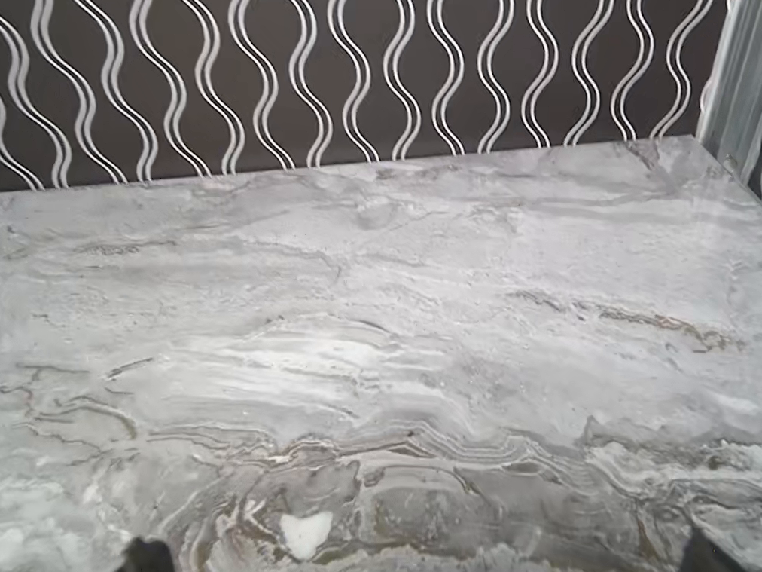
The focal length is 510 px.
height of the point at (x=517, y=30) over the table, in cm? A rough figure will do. 8 centimetres
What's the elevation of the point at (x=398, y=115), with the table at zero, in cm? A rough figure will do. 2 centimetres
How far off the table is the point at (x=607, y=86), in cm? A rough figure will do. 3 centimetres
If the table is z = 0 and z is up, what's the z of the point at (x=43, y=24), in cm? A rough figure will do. 11 centimetres
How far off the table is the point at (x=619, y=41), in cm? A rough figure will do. 7 centimetres
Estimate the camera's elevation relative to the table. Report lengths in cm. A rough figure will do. 20 centimetres
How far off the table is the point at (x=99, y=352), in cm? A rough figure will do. 0 centimetres
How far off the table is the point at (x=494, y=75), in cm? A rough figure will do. 5 centimetres
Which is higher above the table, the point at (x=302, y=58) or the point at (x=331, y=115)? the point at (x=302, y=58)
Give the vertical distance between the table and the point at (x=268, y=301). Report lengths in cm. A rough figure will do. 0 centimetres
